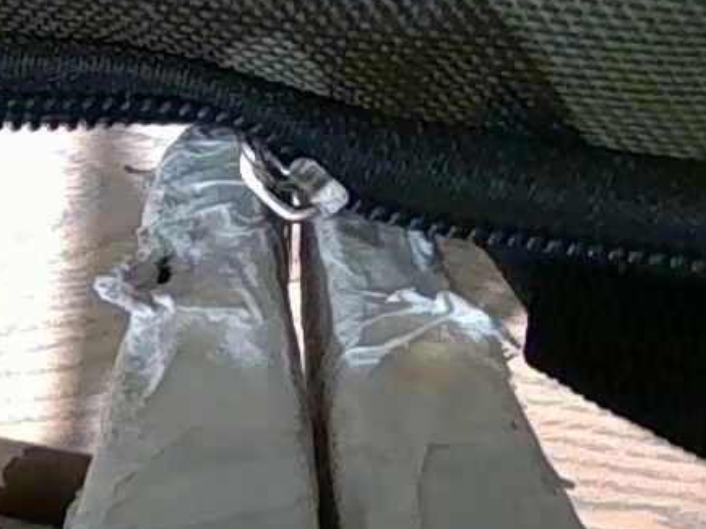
Q: what depth is pixel [60, 195] at
I need it in cm. Format: JSON
A: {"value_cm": 30.6}
Q: From pixel [119, 213], how far is pixel [80, 414] (cm)? Format: JSON
A: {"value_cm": 7.6}
Q: How far off is pixel [119, 213] from whoever took this picture (cm)? Format: JSON
A: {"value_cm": 30.7}
